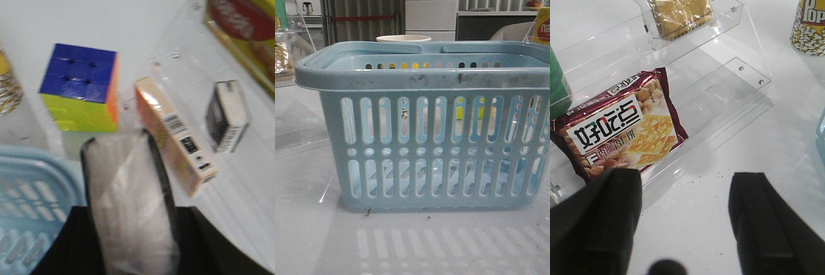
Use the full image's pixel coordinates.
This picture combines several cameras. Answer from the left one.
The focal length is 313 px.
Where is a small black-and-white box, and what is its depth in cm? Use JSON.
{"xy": [226, 115], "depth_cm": 32.1}
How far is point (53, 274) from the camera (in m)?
0.083
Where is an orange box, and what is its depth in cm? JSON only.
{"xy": [175, 134], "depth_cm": 37.7}
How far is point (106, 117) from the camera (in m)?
0.430
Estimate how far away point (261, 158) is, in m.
0.459
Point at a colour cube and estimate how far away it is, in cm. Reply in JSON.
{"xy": [81, 86], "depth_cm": 40.5}
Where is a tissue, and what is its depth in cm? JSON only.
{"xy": [130, 191], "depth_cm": 10.1}
